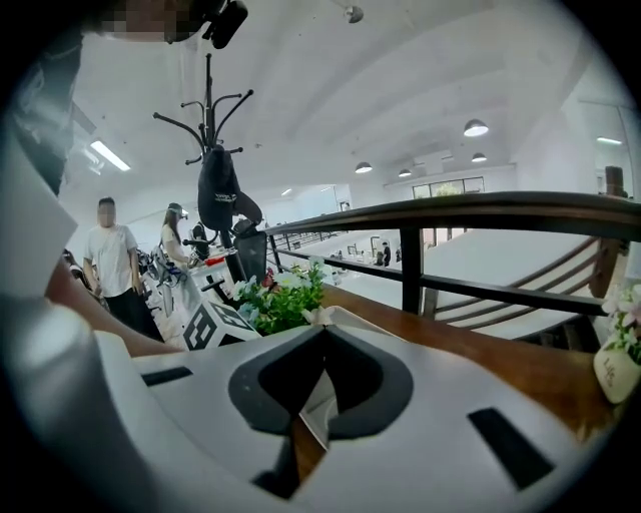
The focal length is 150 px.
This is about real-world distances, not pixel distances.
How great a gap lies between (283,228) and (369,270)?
729 mm

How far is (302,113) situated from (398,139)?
2907 millimetres

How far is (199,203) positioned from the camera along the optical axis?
14.17 inches

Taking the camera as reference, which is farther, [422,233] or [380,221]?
[380,221]

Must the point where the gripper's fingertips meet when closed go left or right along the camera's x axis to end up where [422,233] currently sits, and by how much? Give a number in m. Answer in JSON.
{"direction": "right", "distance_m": 0.282}

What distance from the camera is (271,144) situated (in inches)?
124.49

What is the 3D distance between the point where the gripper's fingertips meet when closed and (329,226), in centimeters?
59.1

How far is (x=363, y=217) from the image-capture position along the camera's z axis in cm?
49.2

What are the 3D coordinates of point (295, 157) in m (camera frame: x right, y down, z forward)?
(-0.765, -2.574, 3.695)

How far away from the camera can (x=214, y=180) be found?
36.5cm

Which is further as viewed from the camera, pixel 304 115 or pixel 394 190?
pixel 394 190

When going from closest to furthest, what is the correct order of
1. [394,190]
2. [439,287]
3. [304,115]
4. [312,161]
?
[439,287] < [304,115] < [312,161] < [394,190]

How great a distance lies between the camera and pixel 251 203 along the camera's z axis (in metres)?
0.50

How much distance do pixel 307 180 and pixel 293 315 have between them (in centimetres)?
469.7

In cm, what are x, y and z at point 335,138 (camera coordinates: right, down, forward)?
(30.4, -314.3, 360.7)

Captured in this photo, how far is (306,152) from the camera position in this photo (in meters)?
3.71

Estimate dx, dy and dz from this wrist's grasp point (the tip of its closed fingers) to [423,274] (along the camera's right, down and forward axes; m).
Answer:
(0.308, 0.014, 0.302)

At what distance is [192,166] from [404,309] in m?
4.55

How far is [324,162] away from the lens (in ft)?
13.58

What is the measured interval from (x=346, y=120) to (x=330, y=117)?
1.431ft

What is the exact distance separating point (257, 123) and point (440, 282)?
159.97 inches

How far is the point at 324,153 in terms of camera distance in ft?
12.88

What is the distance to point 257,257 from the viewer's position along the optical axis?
1.27 metres

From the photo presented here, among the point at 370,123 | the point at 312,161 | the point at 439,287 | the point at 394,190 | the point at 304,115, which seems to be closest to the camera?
the point at 439,287

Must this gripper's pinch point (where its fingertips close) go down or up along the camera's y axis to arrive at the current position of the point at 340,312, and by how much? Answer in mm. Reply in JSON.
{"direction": "down", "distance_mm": 114}

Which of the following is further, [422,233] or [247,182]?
[247,182]

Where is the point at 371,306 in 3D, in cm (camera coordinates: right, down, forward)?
(13.8, 15.9, 41.9)
